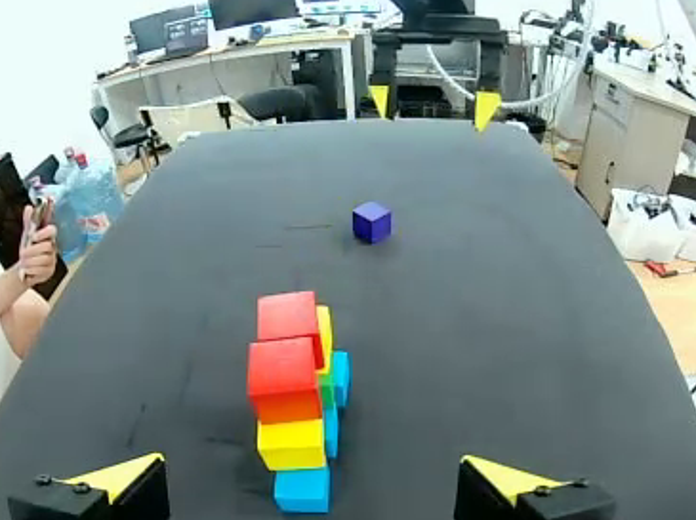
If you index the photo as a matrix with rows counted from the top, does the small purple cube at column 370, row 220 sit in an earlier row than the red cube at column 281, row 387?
yes
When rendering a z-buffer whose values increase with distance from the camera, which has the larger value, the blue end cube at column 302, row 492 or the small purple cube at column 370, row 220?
the small purple cube
